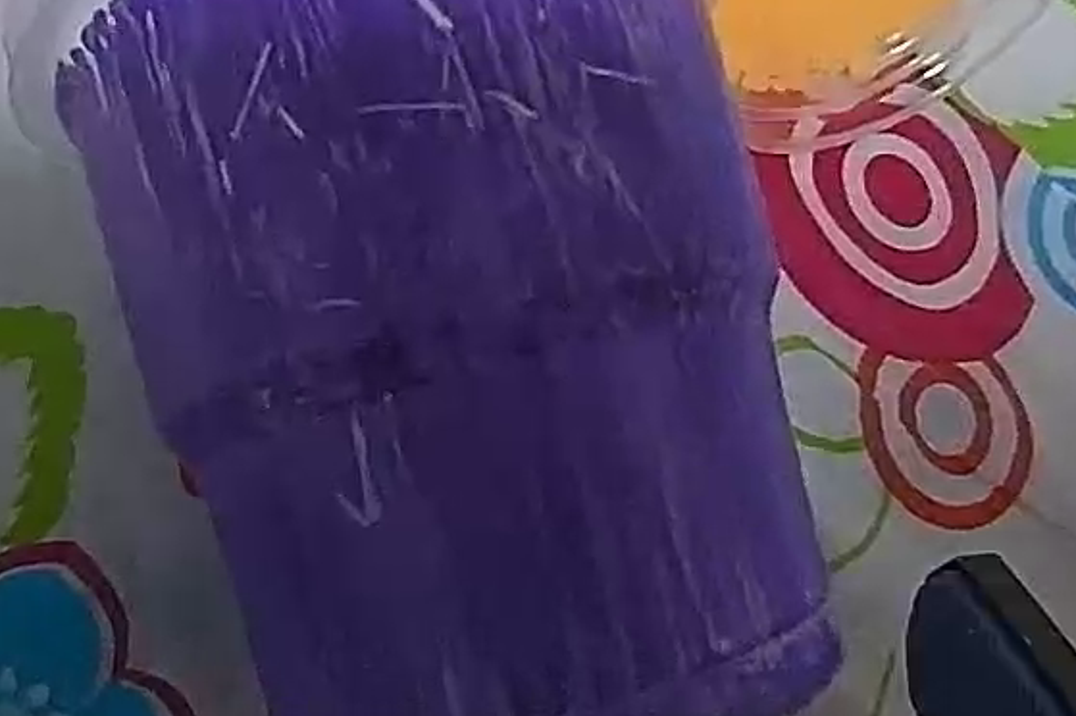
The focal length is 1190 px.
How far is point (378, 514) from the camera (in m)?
0.09
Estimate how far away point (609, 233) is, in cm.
9.2
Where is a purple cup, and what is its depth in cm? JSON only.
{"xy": [374, 58], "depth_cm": 9.2}
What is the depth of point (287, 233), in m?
0.09
